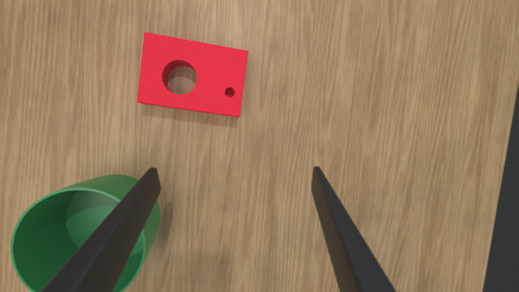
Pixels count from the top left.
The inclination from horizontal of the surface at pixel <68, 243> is 83°.
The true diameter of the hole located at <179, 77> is 2 centimeters.
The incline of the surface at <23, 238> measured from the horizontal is 90°.
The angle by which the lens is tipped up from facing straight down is 10°.
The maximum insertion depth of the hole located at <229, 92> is 1 centimeter.
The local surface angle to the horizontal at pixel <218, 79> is 0°.
